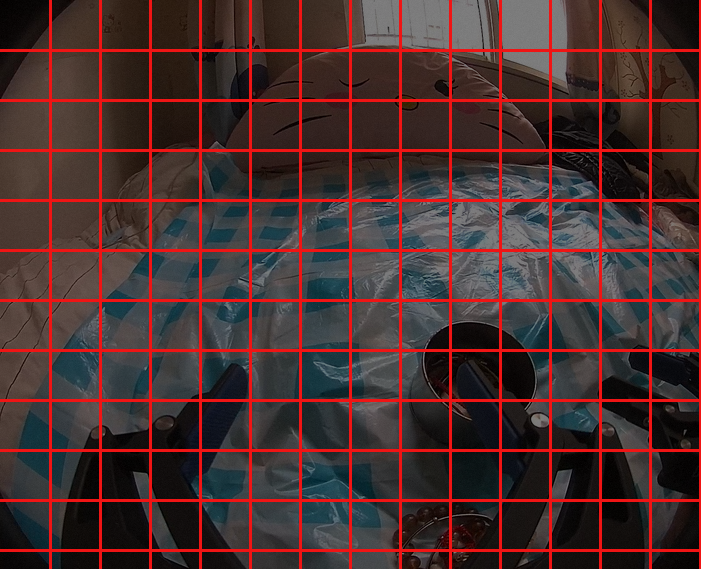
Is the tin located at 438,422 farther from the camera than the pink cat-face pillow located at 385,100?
No

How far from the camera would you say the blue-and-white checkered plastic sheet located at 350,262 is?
14.3 inches

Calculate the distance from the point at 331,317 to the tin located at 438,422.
5.9 inches

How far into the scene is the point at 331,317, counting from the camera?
10.8 inches

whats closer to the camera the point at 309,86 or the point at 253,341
The point at 253,341

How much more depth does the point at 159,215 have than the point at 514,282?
6.6 inches

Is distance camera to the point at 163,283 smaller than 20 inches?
Yes

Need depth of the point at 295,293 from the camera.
12.5 inches

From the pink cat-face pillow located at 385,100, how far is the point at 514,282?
26.5 inches

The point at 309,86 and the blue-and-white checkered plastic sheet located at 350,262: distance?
25.9 inches

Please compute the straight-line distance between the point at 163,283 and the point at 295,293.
8.4 inches

